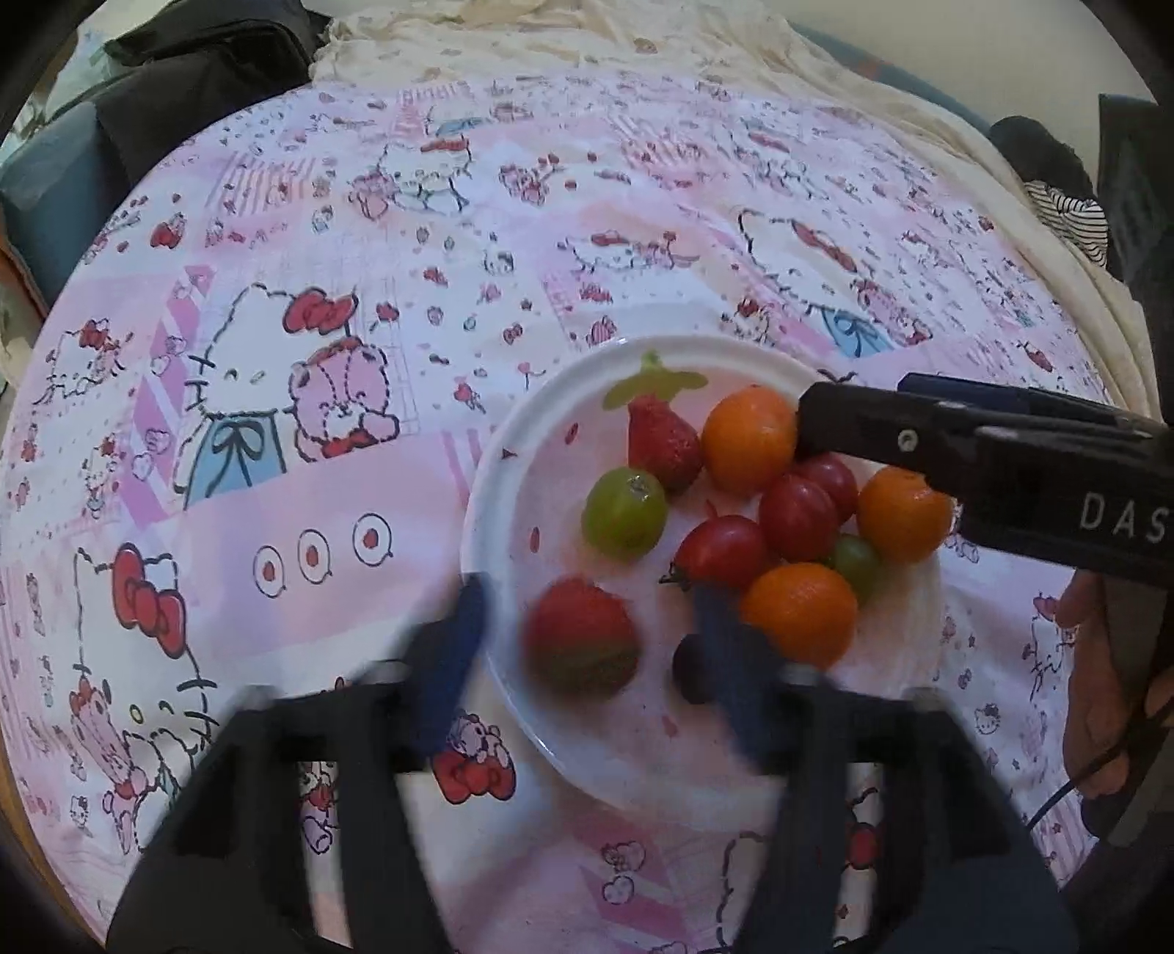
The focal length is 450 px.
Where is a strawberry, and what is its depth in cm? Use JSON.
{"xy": [662, 442], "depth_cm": 16.5}
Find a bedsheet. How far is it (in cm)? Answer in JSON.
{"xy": [271, 379], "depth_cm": 15.6}
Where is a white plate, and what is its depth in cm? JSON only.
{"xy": [658, 756], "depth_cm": 12.5}
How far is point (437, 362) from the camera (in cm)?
17.6
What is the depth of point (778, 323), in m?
0.203
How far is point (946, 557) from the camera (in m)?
0.179
